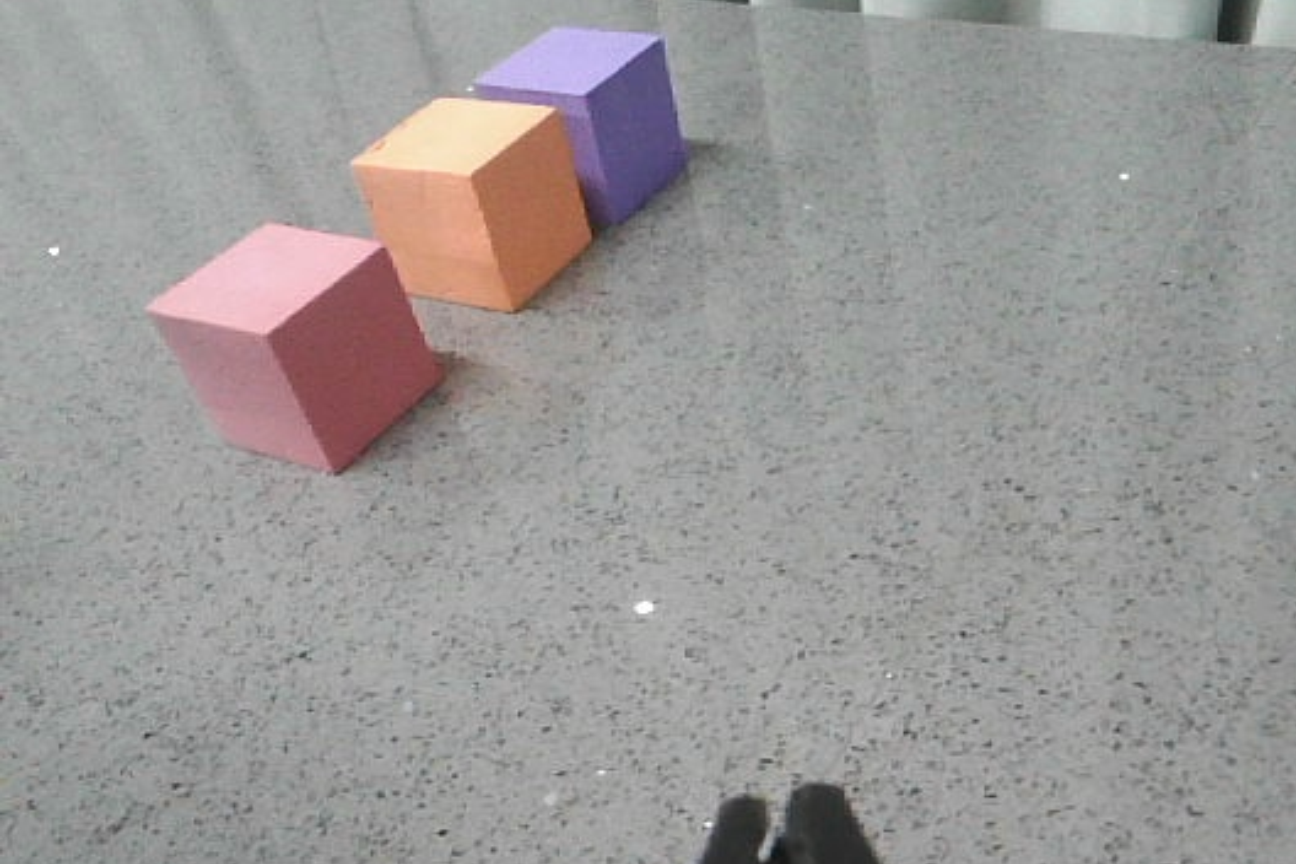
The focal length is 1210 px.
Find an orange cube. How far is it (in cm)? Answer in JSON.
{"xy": [472, 195], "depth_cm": 45.8}
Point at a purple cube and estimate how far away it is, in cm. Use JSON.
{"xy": [602, 77], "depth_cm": 50.2}
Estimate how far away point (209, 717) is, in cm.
35.3
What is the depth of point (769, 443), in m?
0.410
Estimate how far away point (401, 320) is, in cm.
43.9
